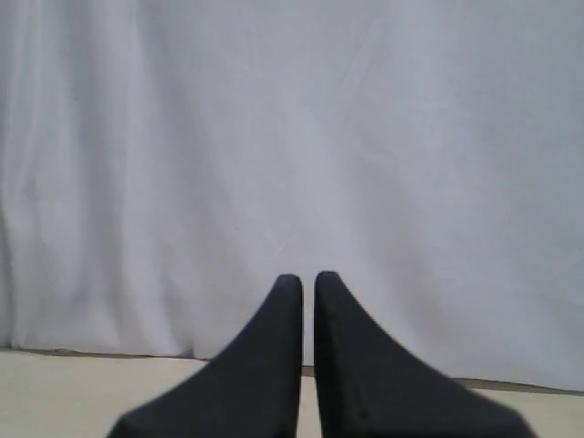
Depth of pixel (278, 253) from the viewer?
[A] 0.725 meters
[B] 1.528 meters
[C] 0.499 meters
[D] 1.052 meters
A
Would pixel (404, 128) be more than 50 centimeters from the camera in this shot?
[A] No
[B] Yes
B
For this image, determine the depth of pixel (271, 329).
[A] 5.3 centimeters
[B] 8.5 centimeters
B
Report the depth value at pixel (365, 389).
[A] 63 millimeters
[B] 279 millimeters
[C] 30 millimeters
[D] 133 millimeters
A
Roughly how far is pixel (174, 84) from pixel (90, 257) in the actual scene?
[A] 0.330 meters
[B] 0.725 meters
A
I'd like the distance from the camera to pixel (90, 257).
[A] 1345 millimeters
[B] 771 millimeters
B
